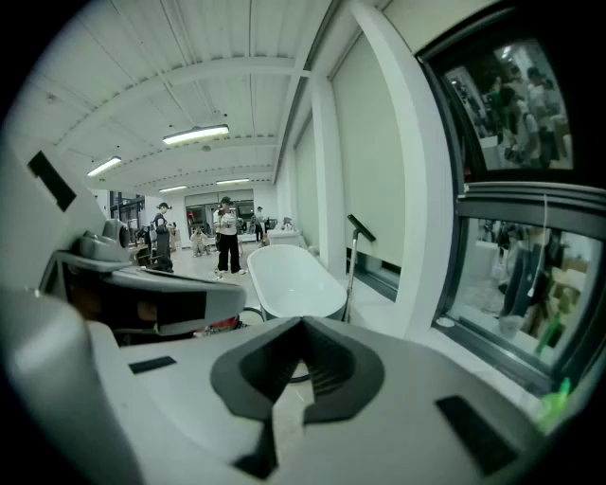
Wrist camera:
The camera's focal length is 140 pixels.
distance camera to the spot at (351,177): 1084 millimetres
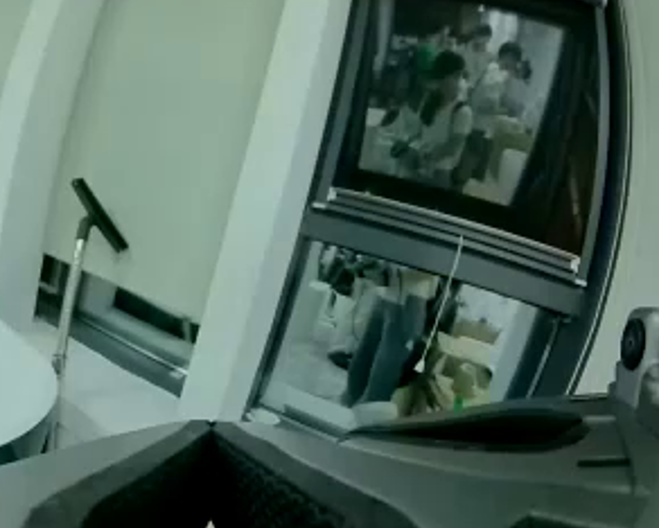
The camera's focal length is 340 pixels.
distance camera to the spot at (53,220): 909 millimetres
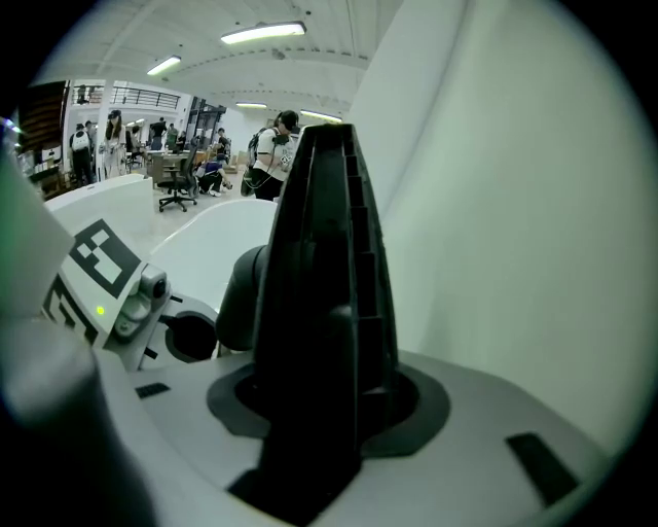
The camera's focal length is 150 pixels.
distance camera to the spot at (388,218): 368 millimetres
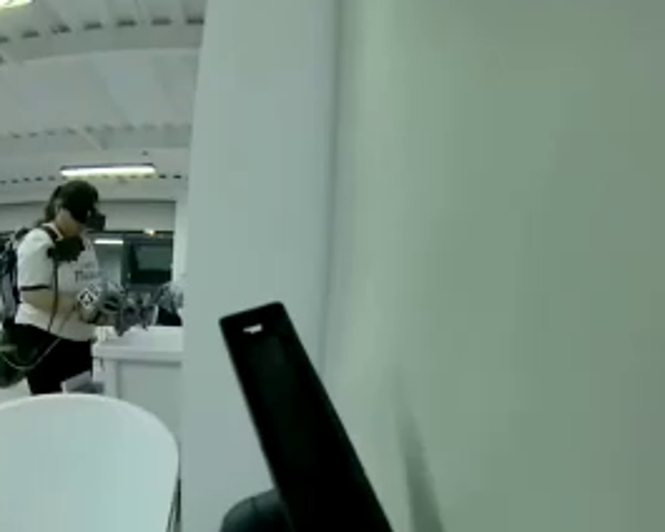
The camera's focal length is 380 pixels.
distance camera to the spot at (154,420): 937 millimetres
